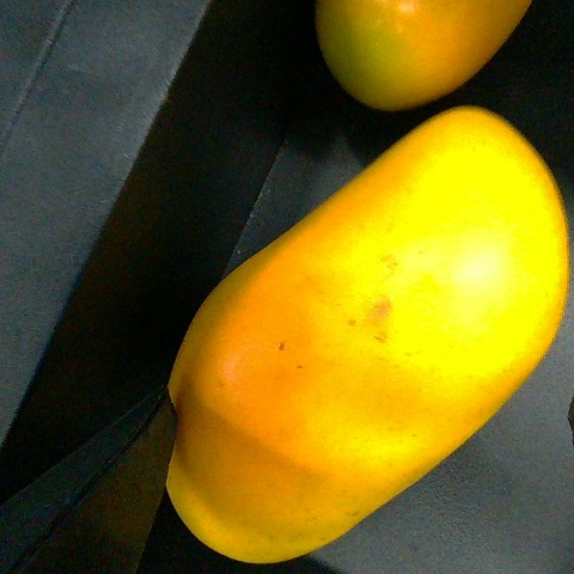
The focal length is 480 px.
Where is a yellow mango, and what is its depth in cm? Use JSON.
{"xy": [352, 353], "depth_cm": 8.3}
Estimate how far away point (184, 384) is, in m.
0.096
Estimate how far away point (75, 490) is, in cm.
6.8
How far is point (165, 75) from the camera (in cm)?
8.5
